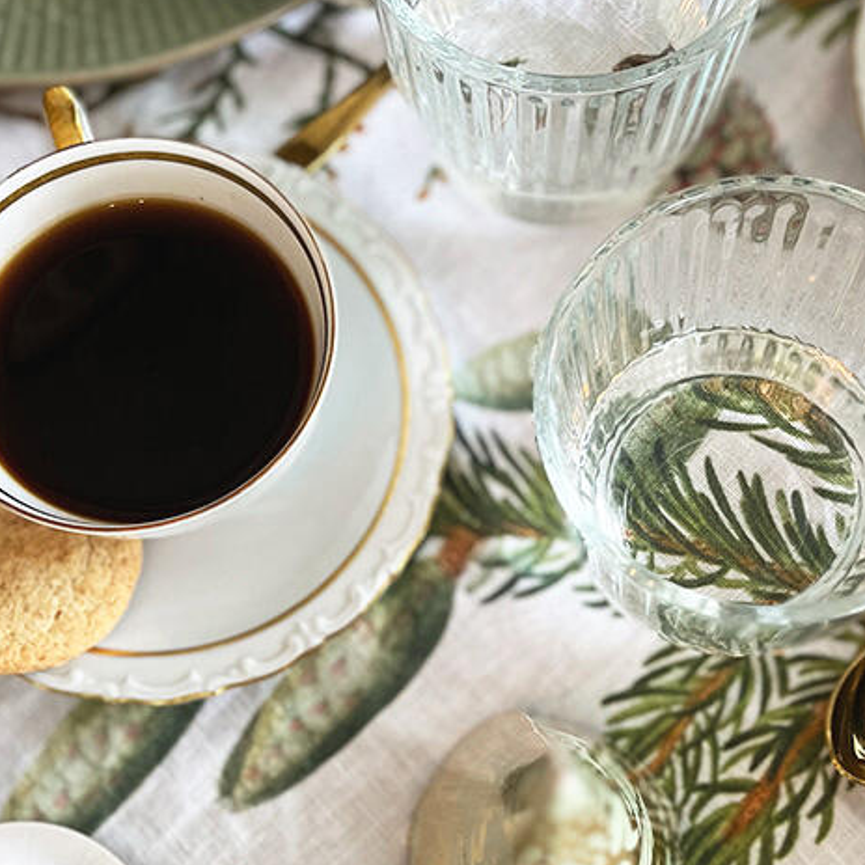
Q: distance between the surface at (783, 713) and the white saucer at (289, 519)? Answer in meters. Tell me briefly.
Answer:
Around 0.11 m.
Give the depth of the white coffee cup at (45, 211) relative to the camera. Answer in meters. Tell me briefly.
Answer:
Estimated at 0.50 m.
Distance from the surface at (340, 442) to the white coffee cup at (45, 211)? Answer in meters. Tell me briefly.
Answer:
~0.08 m
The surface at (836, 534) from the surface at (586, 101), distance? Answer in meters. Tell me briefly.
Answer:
That's roughly 0.11 m.
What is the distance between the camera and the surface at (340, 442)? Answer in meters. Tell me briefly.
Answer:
Depth: 0.52 m.
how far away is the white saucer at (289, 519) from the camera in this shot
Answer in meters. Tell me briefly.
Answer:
Roughly 0.52 m.
